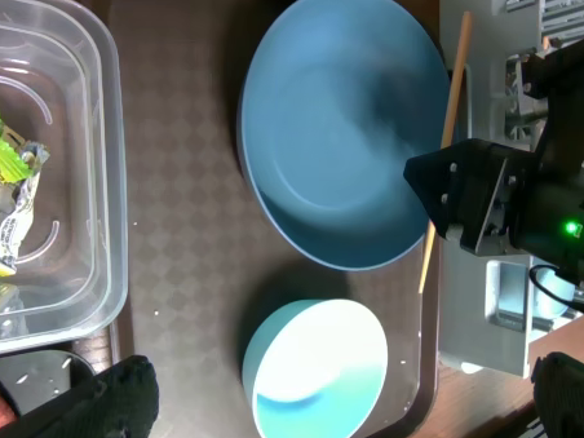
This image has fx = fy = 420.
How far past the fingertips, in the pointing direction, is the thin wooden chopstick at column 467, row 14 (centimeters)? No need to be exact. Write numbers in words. thirty-two centimetres
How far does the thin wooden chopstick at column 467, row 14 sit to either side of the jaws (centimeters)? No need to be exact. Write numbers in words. right: ten centimetres
